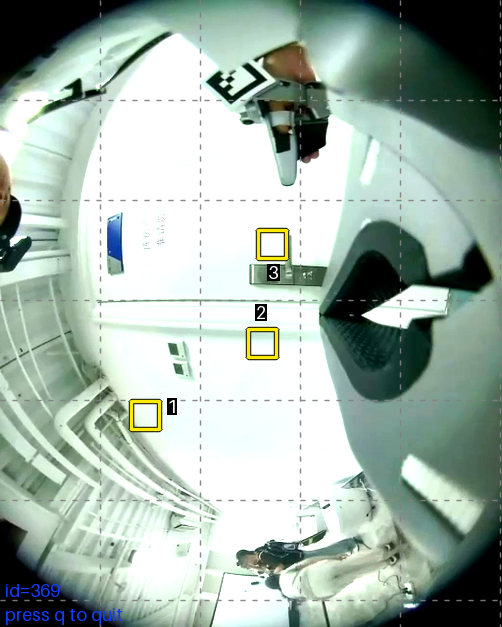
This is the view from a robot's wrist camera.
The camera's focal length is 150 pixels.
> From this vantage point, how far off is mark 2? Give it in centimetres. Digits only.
57.4
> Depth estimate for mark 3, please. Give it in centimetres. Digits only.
47.0
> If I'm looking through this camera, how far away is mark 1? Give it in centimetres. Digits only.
84.0
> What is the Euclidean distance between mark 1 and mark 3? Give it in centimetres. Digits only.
137.7
